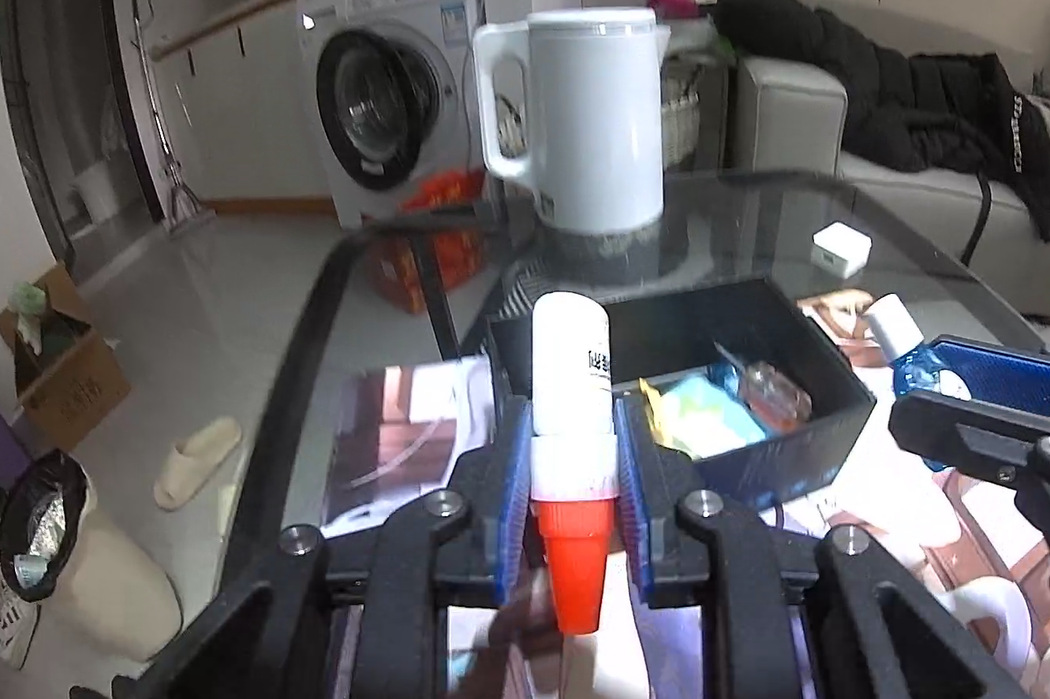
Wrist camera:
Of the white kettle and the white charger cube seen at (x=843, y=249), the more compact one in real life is the white charger cube.
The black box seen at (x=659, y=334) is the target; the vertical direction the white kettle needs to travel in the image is down.
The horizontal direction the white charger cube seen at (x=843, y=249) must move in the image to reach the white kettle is left.
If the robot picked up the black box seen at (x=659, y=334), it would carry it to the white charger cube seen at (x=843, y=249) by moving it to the right in the frame.
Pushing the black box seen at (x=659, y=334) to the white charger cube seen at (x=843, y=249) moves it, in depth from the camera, farther
